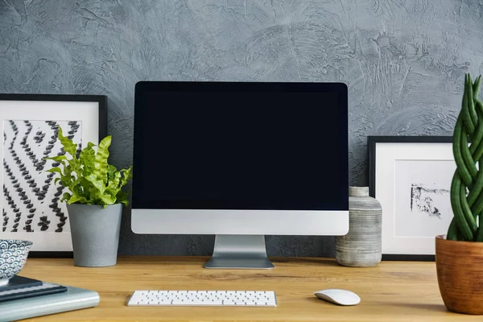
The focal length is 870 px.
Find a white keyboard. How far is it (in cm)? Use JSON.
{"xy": [203, 299], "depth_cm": 175.6}
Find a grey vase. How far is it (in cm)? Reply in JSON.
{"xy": [361, 231], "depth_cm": 211.5}
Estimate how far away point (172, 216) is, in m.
2.087
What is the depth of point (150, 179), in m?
2.100
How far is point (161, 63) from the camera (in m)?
2.277
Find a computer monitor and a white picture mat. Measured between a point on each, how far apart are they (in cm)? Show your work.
Computer monitor: pixel (241, 163), depth ≈ 210.9 cm
White picture mat: pixel (390, 194), depth ≈ 223.4 cm
Gap across the image ≈ 39.1 cm
Depth gap = 223.4 - 210.9 = 12.5 cm
Total distance = sqrt(gap across the image^2 + depth gap^2) = sqrt(39.1^2 + 12.5^2) = 41.0 cm
